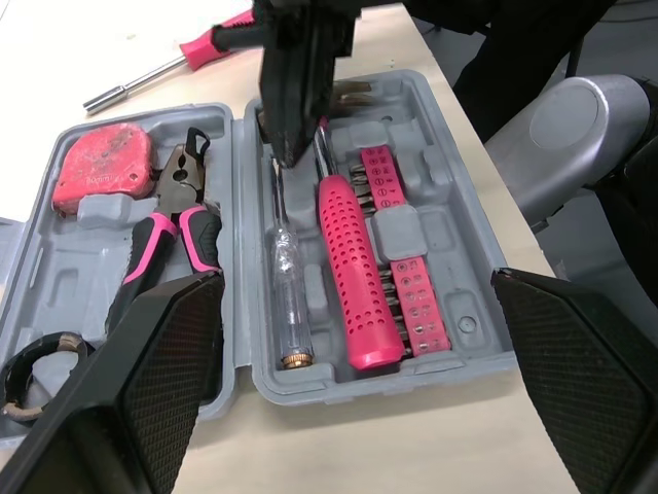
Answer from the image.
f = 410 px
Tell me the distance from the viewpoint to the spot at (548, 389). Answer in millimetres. Around 78 millimetres
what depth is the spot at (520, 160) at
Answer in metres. Around 0.376 metres
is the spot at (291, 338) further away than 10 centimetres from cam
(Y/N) Y
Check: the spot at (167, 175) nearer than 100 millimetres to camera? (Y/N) N
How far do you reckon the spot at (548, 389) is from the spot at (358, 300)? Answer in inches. Around 4.3 inches
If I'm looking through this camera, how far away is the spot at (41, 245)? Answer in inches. Around 9.3 inches
